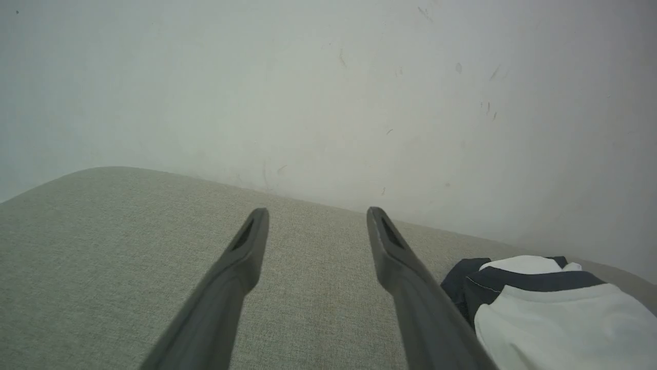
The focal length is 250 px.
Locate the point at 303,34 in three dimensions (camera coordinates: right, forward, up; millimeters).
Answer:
(-42, 435, 251)

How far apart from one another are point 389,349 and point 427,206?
0.397m

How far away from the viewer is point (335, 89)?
469mm

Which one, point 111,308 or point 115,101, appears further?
point 115,101

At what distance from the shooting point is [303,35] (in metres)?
0.437

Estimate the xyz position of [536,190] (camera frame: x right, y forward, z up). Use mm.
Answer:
(434, 518, -23)

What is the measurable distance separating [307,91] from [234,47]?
15.1cm

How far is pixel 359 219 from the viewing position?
40.2cm

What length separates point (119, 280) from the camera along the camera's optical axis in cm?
21.8

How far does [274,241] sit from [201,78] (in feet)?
1.202

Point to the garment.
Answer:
(554, 318)

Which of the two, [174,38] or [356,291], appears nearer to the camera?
[356,291]

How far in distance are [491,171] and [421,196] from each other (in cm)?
14.5

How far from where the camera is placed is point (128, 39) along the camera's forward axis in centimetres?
46.1

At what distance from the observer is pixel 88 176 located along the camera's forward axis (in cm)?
38.5

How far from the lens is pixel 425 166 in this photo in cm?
51.7

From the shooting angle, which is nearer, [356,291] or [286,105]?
[356,291]

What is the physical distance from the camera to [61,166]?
1.961 ft
